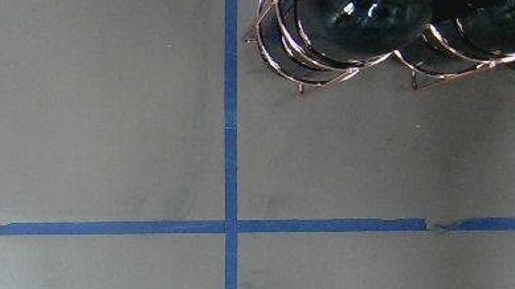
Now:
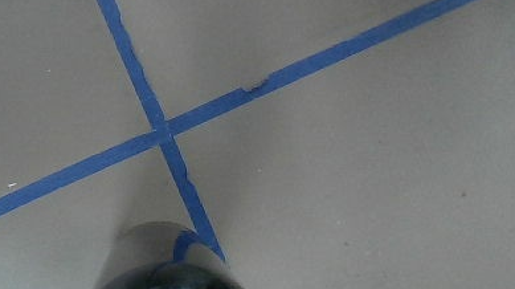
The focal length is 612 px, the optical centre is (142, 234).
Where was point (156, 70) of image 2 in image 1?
out of view
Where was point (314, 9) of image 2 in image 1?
[60, 192]
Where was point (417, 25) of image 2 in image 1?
[127, 233]
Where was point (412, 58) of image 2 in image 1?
[115, 254]
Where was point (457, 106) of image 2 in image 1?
out of view
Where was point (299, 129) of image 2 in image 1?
[18, 269]
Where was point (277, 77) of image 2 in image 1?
[17, 226]
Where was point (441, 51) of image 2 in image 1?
[137, 257]
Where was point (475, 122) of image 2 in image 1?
out of view
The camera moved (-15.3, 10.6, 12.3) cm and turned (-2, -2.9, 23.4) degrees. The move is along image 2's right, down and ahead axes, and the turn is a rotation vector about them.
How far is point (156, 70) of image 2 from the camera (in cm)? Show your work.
In image 1: out of view, so can't triangulate
Depth by eye ≈ 36.4 cm
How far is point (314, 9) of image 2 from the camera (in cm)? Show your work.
In image 1: (60, 192)
Lens distortion: small
With the camera's turn undone = (60, 192) rotated by (2, 2.9, -23.4) degrees = (76, 201)
Shift in x = 76 − 314 = -238 px
Pixels from centre = 76 − 142 = -66 px
Depth = (focal length × move right − pixels from centre × move ahead) ÷ shift = (612 × (-15.3) − (-66) × 12.3) ÷ (-238) = (-9363.6 − (-811.8)) ÷ (-238) = -8551.8 ÷ (-238) = 35.9 cm
